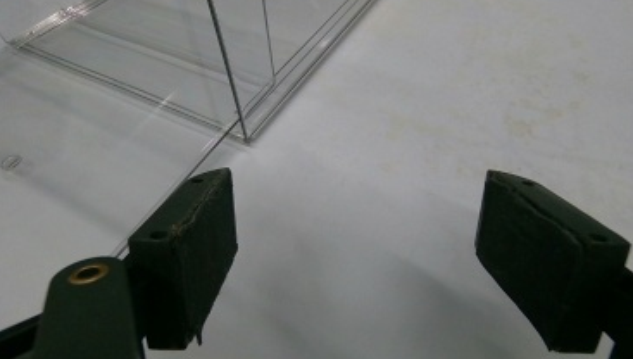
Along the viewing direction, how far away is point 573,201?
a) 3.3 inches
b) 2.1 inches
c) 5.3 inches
c) 5.3 inches
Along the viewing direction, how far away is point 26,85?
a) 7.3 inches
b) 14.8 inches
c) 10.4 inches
a) 7.3 inches
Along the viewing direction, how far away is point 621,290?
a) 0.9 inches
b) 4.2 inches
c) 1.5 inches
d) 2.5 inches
d) 2.5 inches
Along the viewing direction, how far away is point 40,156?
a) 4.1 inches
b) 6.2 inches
b) 6.2 inches
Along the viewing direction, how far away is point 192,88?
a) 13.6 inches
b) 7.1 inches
b) 7.1 inches
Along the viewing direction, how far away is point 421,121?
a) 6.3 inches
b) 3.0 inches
a) 6.3 inches
